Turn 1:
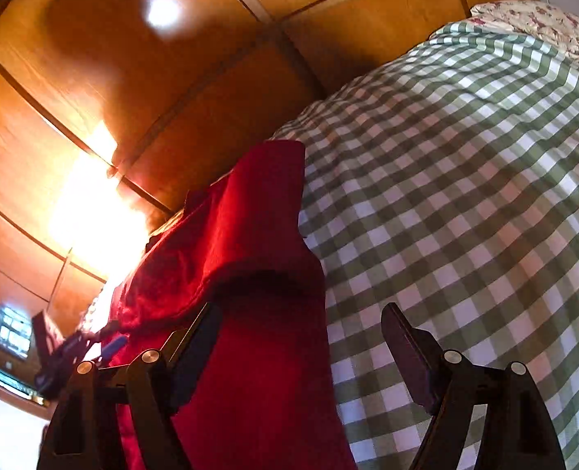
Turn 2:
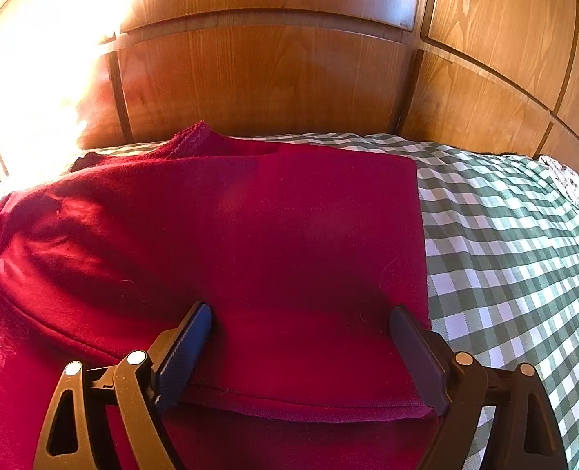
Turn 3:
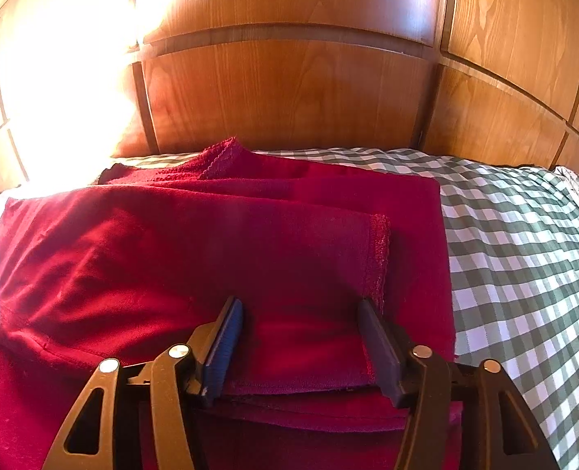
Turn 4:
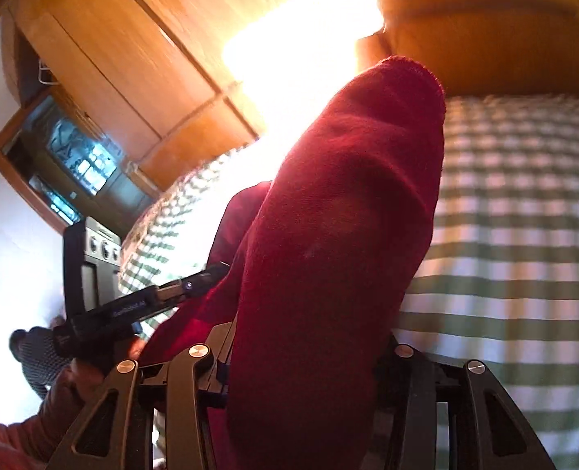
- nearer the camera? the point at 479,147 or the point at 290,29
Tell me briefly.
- The point at 479,147 is closer to the camera.
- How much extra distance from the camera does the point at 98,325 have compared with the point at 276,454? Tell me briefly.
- Something like 73 mm.
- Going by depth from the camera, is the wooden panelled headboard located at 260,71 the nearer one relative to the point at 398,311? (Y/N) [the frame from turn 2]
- N
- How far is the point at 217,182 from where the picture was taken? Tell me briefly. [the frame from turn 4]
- Depth: 568 mm.
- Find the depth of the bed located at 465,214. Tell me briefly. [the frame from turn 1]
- Roughly 156 mm from the viewpoint.
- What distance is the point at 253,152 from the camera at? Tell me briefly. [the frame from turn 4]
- I'd estimate 591 mm.
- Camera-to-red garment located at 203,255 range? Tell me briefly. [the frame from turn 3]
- Looks like 122 mm.
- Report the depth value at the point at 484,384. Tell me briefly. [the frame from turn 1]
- 52 mm from the camera.
